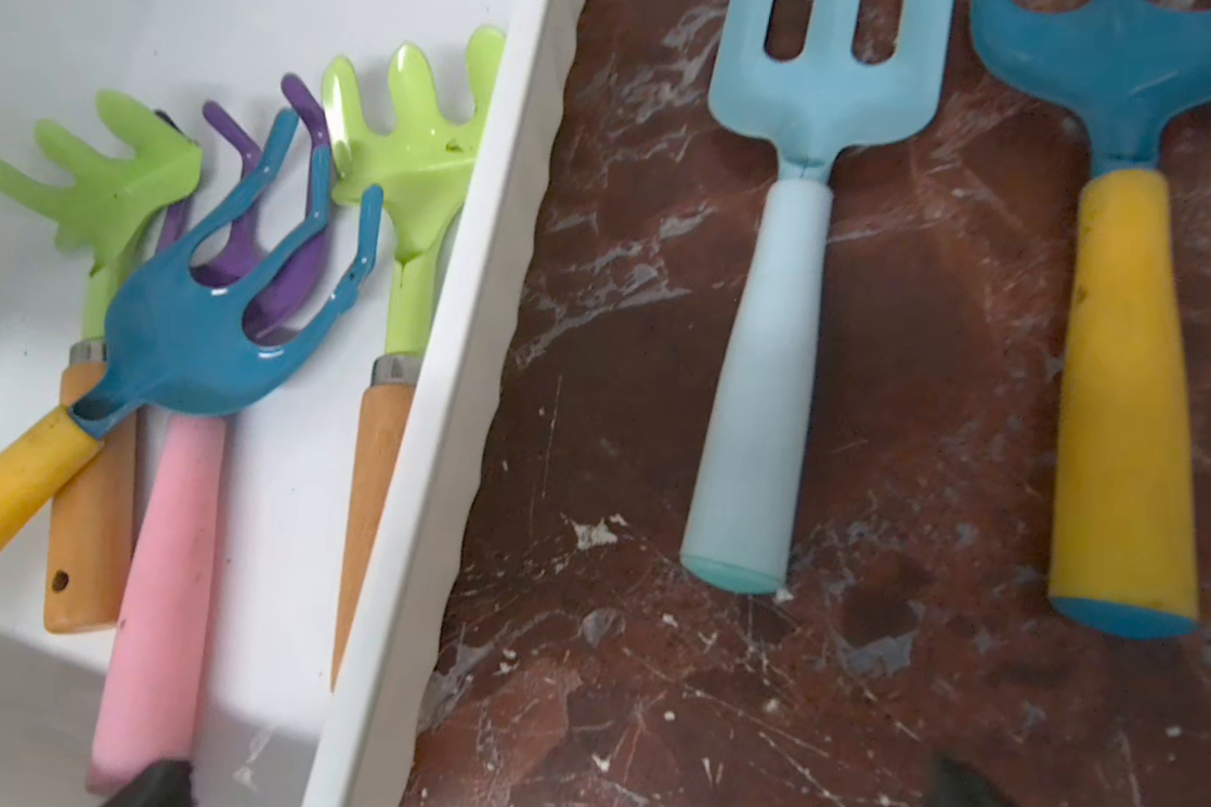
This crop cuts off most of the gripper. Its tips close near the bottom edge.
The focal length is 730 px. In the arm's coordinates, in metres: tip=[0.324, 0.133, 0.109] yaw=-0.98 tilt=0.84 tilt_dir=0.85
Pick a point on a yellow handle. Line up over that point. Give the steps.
Yellow handle: at (211, 350)
Going straight down, the gripper lands at: (663, 721)
Offset right in the image ~ -0.136 m
Offset up in the image ~ 0.099 m
Image right, in the arm's axes = (cos(yaw), sin(yaw)) = (cos(-0.98), sin(-0.98)) = (0.557, -0.830)
Image up, in the arm's axes = (-sin(yaw), cos(yaw)) = (0.830, 0.557)
Move = offset right * image right + offset up * image up = -0.136 * (0.557, -0.830) + 0.099 * (0.830, 0.557) = (0.006, 0.168) m
Goal = tip + move = (0.324, 0.133) + (0.006, 0.168) = (0.330, 0.301) m
Distance to move = sqrt(0.006**2 + 0.168**2) = 0.168 m
Already lined up (within 0.02 m)? 0.168 >= 0.02, so no
